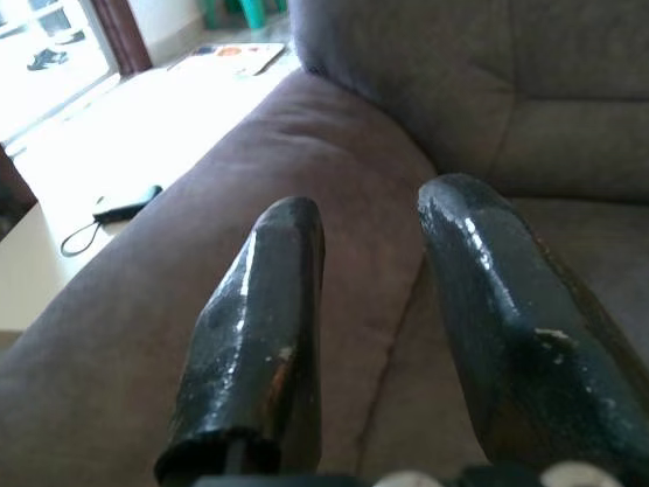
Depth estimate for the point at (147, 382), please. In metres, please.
0.318 metres
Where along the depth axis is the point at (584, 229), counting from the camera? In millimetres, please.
544 millimetres
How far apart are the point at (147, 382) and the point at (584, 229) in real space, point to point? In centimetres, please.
48.9 centimetres
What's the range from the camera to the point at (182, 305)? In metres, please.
0.360 metres
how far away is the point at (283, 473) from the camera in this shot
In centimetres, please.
6.7 centimetres
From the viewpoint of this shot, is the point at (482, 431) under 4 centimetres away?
No
